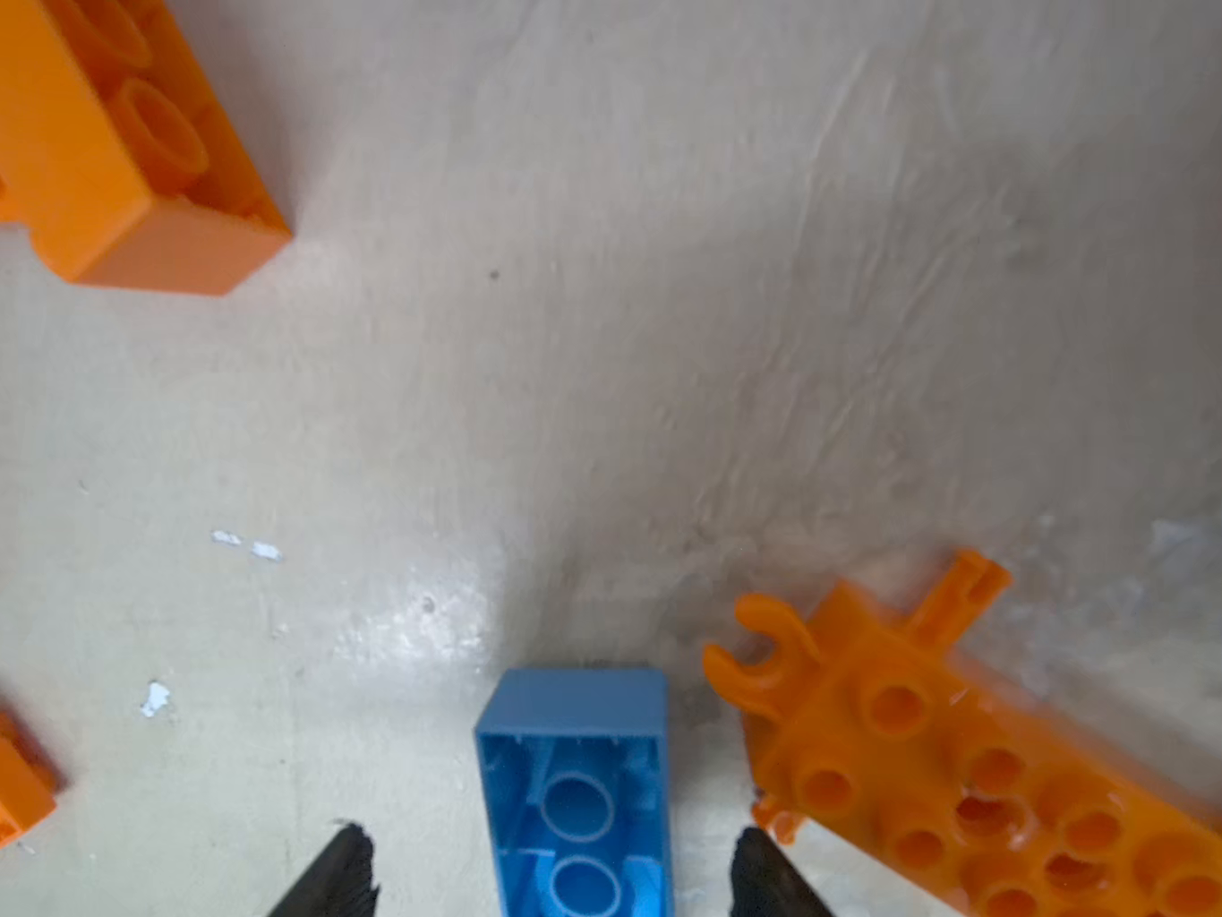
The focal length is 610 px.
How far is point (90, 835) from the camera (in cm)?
16.3
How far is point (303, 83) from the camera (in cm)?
10.2
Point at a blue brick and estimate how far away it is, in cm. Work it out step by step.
Location: (571, 732)
Edges: (496, 865), (670, 857)
Apparent span = √((670 - 496)² + (865 - 857)²) = 174 px
True span ≈ 3.0 cm
Distance from the camera = focal length × true span / apparent span = 610 × 3.0 / 174 = 10.5 cm
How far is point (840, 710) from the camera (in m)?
0.092
